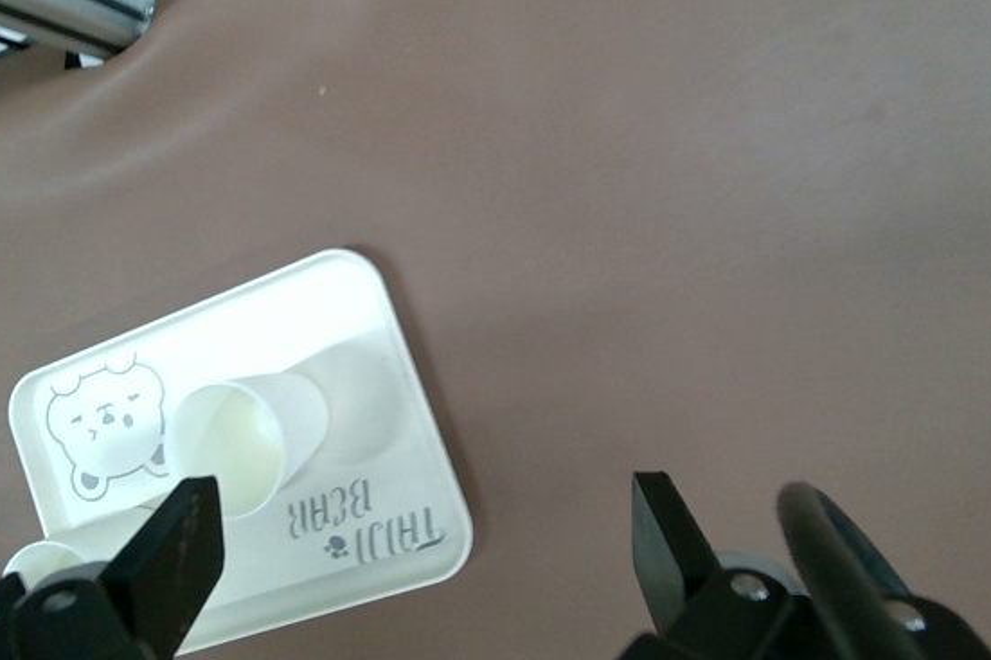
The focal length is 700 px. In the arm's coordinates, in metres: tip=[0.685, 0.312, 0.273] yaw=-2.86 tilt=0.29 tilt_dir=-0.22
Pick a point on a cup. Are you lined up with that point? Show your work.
Cup: pixel (241, 430)
Where the gripper would land: (561, 337)
Error right in the image ~ -0.202 m
Error up in the image ~ -0.061 m
Image right, in the arm's axes = (cos(yaw), sin(yaw)) = (cos(-2.86), sin(-2.86)) = (-0.961, -0.278)
Image up, in the arm's axes = (-sin(yaw), cos(yaw)) = (0.278, -0.961)
Move = error right * image right + error up * image up = -0.202 * (-0.961, -0.278) + (-0.061) * (0.278, -0.961) = (0.177, 0.115) m
Target = tip + move = (0.685, 0.312) + (0.177, 0.115) = (0.862, 0.427) m
Length of the move = sqrt(0.177**2 + 0.115**2) = 0.211 m
Lined up (within 0.02 m)? 0.211 >= 0.02, so no
